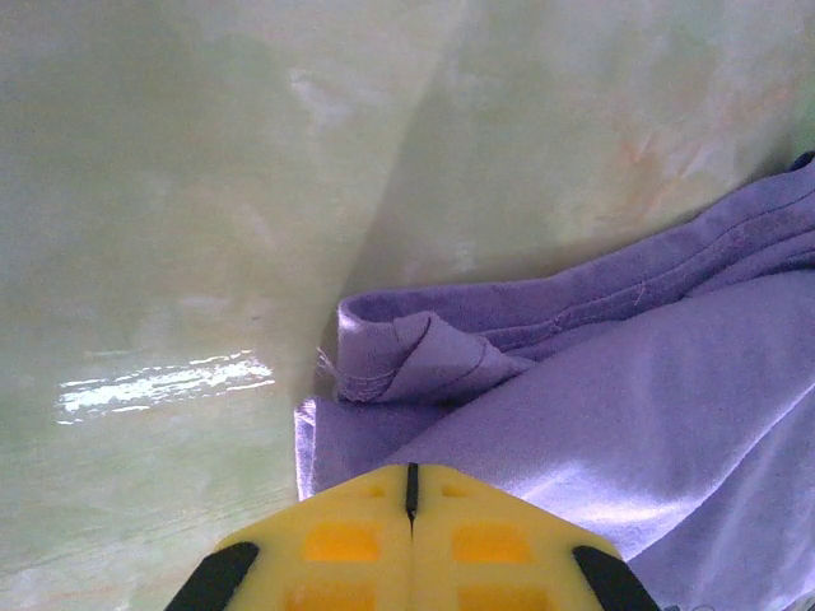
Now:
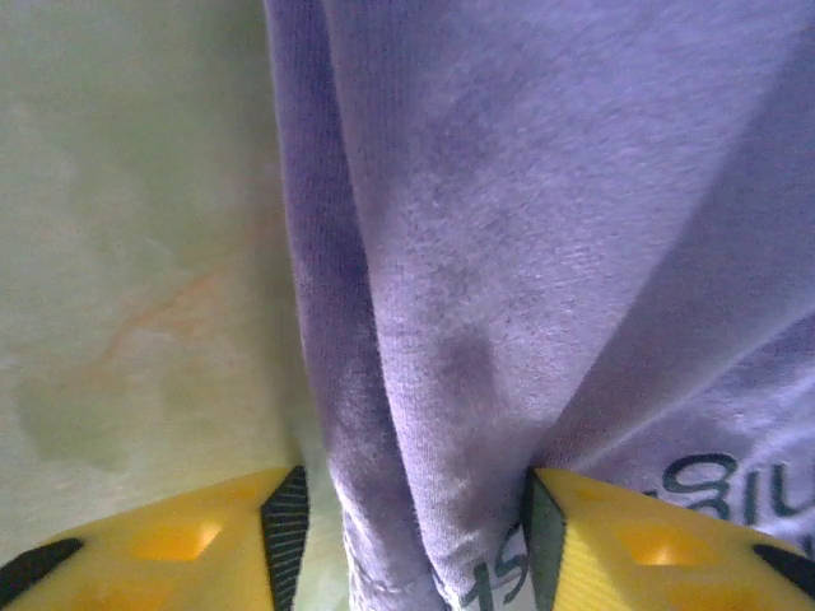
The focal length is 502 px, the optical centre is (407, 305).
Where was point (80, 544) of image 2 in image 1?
on the gripper
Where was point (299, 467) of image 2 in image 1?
on the gripper
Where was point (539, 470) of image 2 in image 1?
on the gripper
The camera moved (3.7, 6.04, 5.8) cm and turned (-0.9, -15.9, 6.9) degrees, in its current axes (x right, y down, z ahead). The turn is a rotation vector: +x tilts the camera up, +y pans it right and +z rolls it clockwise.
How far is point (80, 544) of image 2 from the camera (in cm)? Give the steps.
In image 1: it moves with the camera, so can't triangulate
Depth by eye ~ 6.4 cm
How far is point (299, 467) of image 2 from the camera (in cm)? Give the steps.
In image 1: it moves with the camera, so can't triangulate
Depth by eye ~ 9.2 cm
